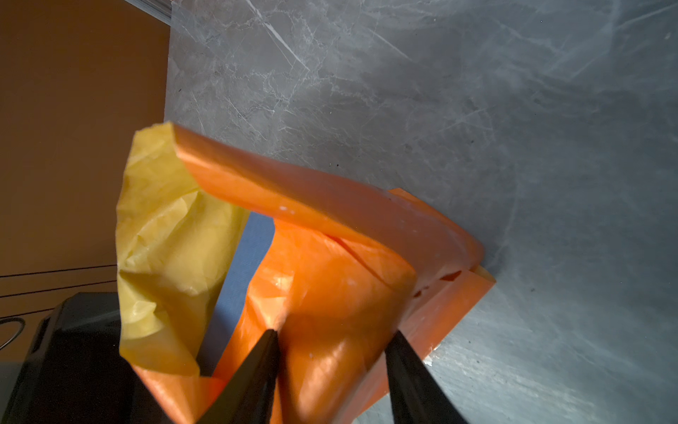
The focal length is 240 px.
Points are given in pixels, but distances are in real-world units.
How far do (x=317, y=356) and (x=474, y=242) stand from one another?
0.443 ft

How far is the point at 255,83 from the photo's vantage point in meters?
0.350

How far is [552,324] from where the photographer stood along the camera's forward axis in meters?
0.142

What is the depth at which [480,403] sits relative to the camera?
6.36 inches

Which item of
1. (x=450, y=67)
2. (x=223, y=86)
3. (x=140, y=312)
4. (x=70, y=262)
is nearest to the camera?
(x=140, y=312)

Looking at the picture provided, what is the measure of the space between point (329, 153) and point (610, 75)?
0.202 m

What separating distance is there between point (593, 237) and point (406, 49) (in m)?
0.183

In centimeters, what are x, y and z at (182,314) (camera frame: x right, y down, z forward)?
(-8.1, 5.5, 13.0)

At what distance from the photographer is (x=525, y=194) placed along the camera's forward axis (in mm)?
153

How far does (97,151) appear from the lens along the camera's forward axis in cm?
53.0

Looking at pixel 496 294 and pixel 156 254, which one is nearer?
pixel 156 254

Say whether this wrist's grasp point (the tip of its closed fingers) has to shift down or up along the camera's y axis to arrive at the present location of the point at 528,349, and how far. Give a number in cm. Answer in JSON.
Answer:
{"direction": "down", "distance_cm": 3.2}

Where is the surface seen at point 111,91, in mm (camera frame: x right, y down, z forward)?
(-506, -247, 546)

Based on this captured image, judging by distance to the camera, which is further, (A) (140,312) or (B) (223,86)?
(B) (223,86)

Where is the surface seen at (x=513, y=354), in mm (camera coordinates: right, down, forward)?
(117, 88, 152)

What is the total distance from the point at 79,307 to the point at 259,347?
0.442ft

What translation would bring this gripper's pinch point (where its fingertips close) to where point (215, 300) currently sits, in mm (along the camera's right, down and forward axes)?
(-67, -1, 41)

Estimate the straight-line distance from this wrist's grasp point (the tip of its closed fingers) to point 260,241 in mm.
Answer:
51

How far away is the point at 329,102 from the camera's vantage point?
0.259 meters

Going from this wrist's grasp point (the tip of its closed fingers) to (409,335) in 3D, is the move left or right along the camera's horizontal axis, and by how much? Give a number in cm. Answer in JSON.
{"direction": "right", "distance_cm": 3.8}

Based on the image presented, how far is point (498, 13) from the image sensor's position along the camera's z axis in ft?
0.551

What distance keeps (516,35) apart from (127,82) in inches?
29.57

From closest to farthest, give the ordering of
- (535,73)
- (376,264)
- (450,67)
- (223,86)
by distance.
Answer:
(376,264), (535,73), (450,67), (223,86)

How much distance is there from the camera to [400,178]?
20.5 centimetres

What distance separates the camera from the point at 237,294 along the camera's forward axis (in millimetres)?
116

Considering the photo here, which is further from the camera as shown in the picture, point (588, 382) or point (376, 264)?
point (588, 382)

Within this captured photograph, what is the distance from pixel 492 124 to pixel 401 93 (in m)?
0.078
